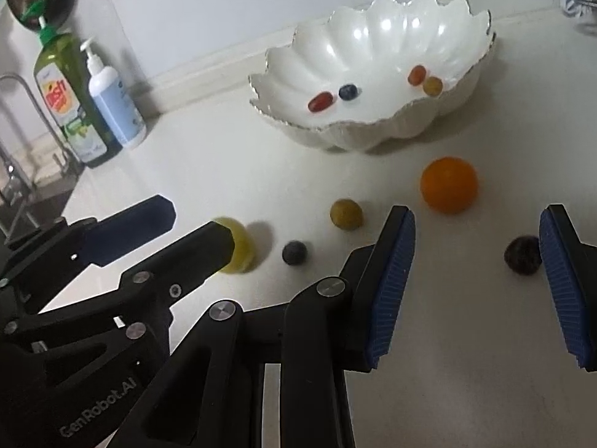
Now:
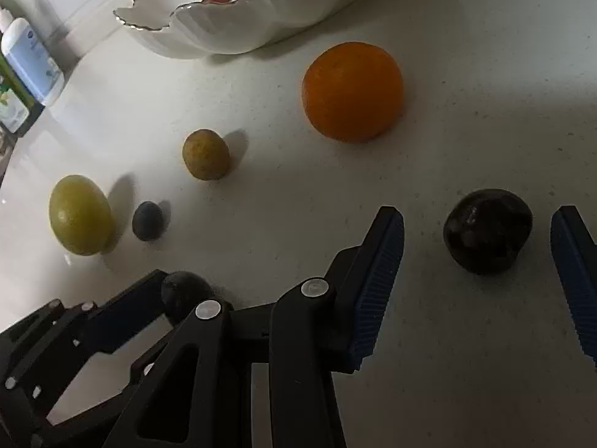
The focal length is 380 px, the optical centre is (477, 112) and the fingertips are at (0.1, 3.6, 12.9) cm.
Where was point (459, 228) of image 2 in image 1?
[503, 266]
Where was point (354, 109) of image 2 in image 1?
[455, 196]
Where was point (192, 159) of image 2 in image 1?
[341, 216]
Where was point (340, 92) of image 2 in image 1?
[446, 186]
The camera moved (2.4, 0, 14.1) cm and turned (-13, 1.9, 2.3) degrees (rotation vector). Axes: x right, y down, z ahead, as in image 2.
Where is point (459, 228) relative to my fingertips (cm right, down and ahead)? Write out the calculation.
In image 1: (503, 266)
Lens distortion: too large to triangulate
Depth by eye ≈ 11.6 cm
Right of the camera ≈ -0.6 cm
Down from the camera ≈ 3.7 cm
Offset = (right, down, depth) − fingertips = (-0.6, 3.7, 11.6) − (0.1, 3.6, 12.9) = (-0.7, 0.1, -1.3) cm
Between the fingers? yes
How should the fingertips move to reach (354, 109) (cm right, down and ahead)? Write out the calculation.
In image 1: (455, 196)
Lens distortion: small
With the camera's turn undone = (455, 196) rotated by (13, -1.9, -2.3) degrees = (445, 110)
Disparity in x = 445 − 354 = 91 px
Pixels from centre = 445 − 477 = -32 px
Depth = (focal length × move right − pixels from centre × move ahead) / disparity = (380 × 2.4 − (-32) × 14.1) / 91 = (912 − (-451.2)) / 91 = 1363.2 / 91 = 15.0 cm
Right of the camera ≈ -5.0 cm
Down from the camera ≈ -0.1 cm
Offset = (right, down, depth) − fingertips = (-5.0, -0.1, 15.0) − (0.1, 3.6, 12.9) = (-5.1, -3.7, 2.1) cm
Between the fingers? no
